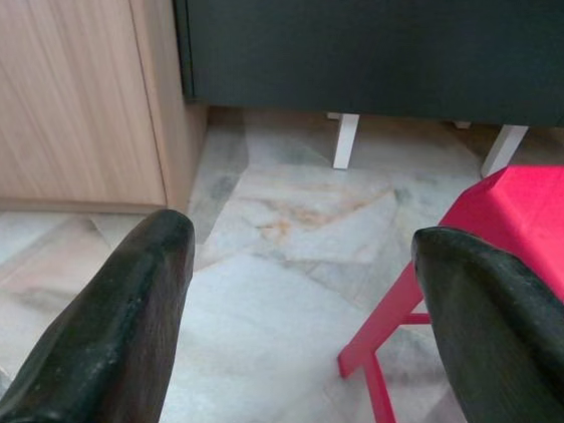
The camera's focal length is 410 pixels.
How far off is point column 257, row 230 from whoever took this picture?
Looking through the camera, point column 257, row 230 is about 34.6 in away.
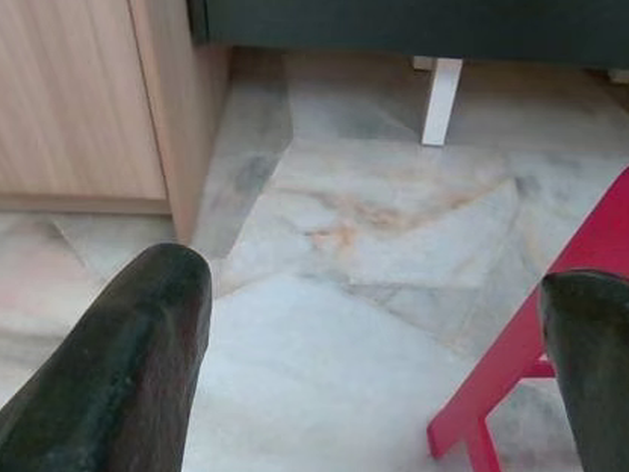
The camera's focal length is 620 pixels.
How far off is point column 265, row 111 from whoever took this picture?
Looking through the camera, point column 265, row 111 is about 42.1 in away.
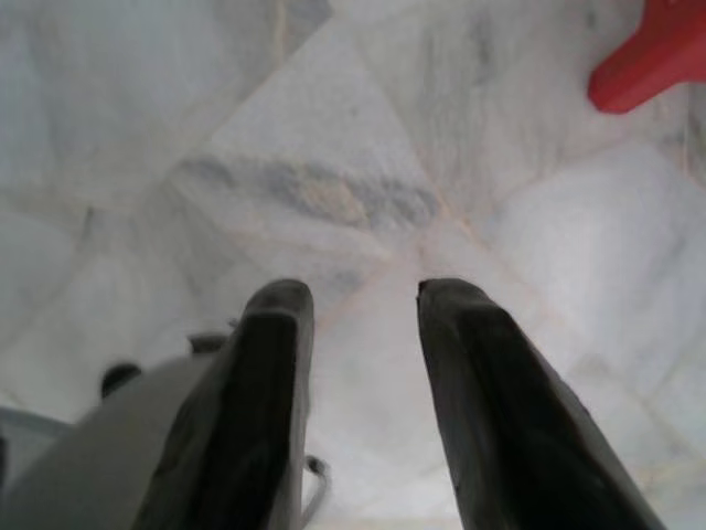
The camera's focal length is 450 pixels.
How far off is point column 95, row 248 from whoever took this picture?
Looking through the camera, point column 95, row 248 is about 25.6 in away.
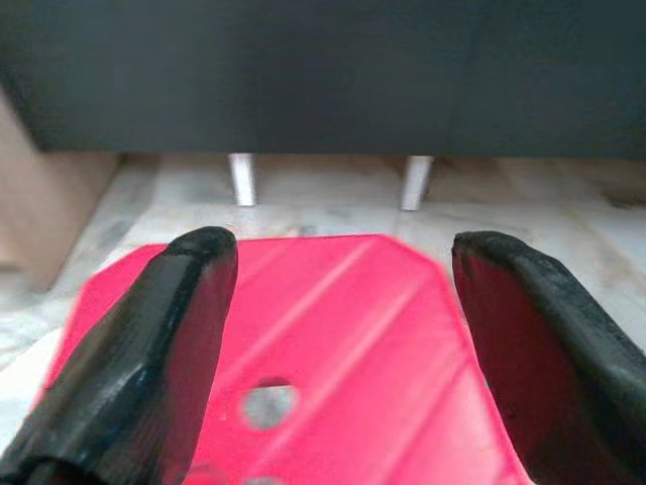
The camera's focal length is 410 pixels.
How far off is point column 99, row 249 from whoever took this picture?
Looking through the camera, point column 99, row 249 is about 34.6 in away.
